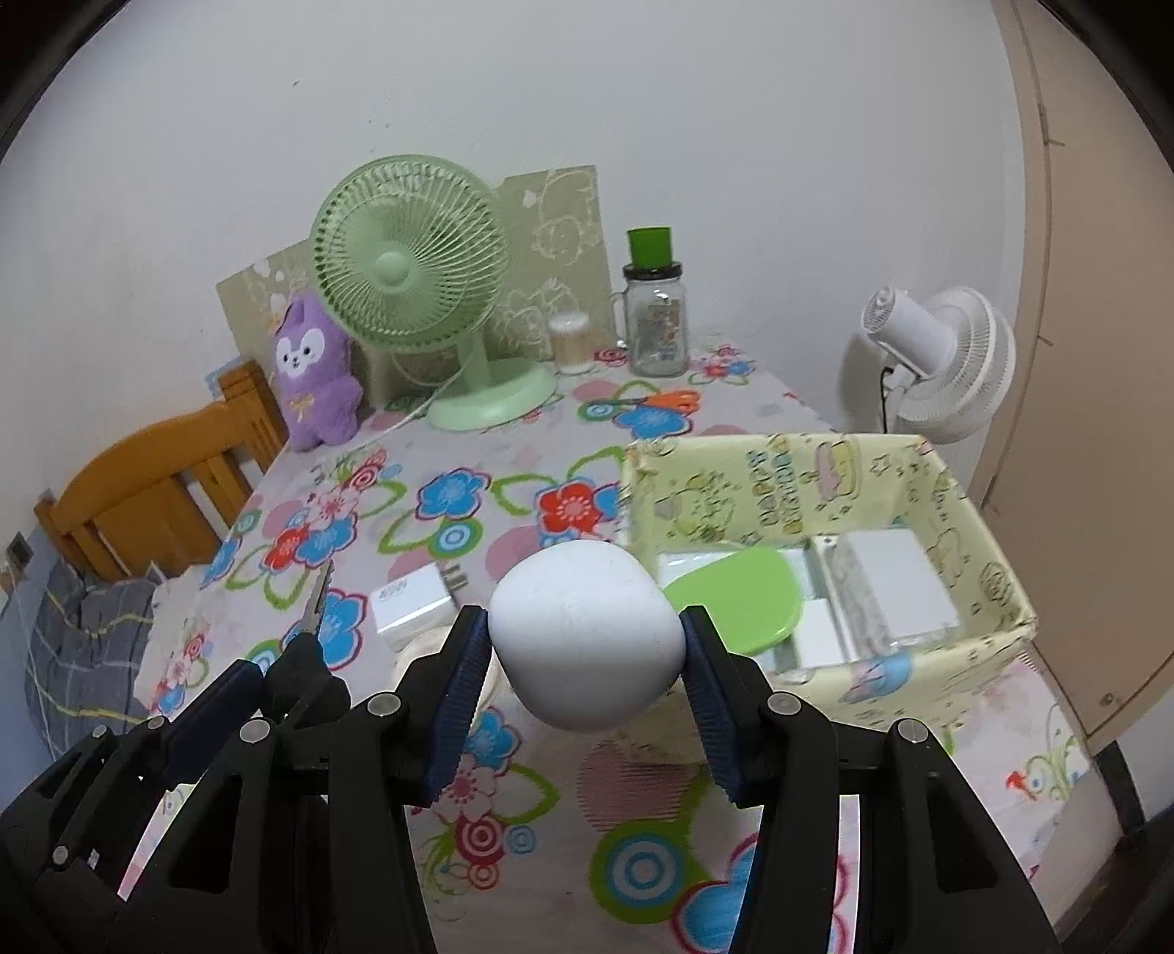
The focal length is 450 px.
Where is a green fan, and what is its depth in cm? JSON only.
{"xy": [409, 240], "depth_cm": 33.8}
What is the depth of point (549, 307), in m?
0.615
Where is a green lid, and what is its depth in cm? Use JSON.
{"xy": [650, 246], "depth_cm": 45.5}
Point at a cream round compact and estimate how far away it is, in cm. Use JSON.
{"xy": [588, 641], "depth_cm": 10.5}
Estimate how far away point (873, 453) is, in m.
0.237
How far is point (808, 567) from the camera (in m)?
0.263
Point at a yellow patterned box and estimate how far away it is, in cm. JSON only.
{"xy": [756, 488], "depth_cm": 26.0}
